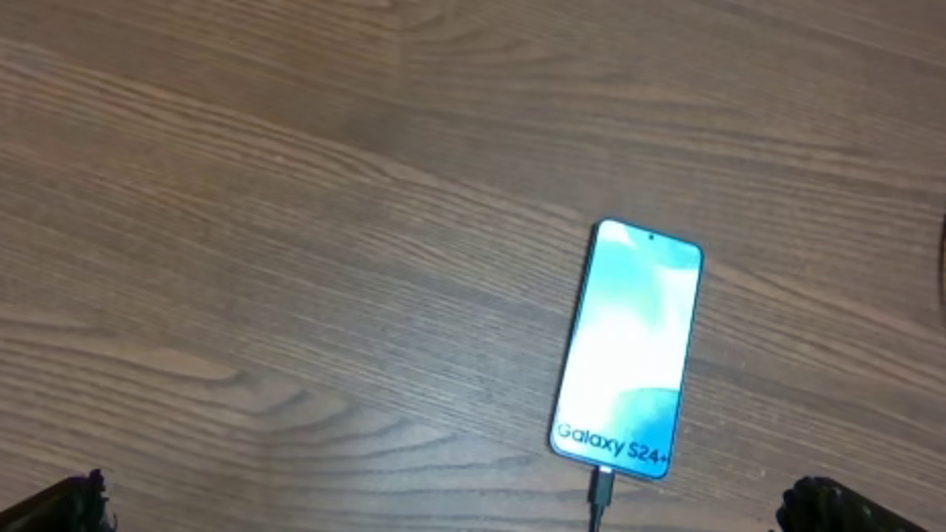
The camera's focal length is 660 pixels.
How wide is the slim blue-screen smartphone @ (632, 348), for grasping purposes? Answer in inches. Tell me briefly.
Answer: Best guess: 2.9 inches.
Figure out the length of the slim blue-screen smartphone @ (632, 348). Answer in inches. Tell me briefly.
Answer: 6.1 inches, roughly.
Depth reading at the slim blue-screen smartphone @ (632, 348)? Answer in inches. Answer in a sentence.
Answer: I'd estimate 16.4 inches.
